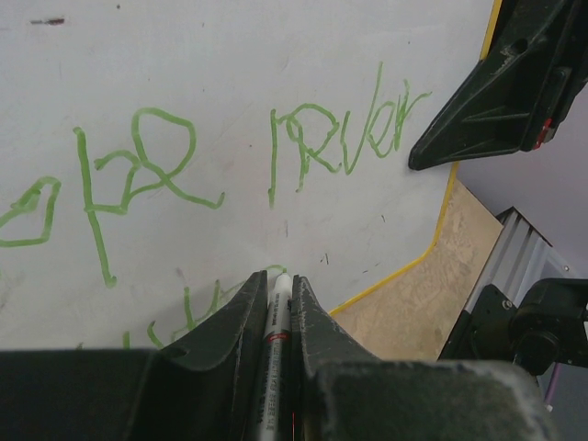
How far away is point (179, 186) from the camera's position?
0.13 metres

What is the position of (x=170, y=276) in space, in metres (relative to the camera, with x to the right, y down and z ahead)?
(-0.054, 0.022, 0.148)

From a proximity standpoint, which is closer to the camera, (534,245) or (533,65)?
(533,65)

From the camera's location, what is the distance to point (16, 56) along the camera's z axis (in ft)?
0.29

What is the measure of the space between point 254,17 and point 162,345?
142 millimetres

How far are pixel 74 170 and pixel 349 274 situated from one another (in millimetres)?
165

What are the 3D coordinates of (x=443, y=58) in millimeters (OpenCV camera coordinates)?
(75, -86, 186)

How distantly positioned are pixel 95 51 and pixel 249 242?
0.09 metres

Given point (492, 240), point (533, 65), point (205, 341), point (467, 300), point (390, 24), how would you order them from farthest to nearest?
point (492, 240) → point (467, 300) → point (533, 65) → point (390, 24) → point (205, 341)

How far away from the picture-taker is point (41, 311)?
0.401ft

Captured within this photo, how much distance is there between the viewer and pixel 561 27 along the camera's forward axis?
0.611 ft

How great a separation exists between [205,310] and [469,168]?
61.4 centimetres

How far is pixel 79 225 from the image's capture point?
0.383 ft

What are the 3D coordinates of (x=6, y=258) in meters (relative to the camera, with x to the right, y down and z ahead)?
(-0.090, 0.011, 0.109)

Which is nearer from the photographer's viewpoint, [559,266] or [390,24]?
[390,24]

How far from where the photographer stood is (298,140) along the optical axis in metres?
0.15

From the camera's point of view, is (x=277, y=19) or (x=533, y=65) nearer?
(x=277, y=19)

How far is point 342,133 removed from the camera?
0.17 meters

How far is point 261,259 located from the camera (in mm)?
175

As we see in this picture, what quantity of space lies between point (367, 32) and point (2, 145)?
13.6 cm

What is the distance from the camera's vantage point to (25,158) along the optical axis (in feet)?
0.33

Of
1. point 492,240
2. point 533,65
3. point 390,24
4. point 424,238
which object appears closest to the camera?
point 390,24

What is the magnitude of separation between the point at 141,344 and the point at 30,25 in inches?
4.90
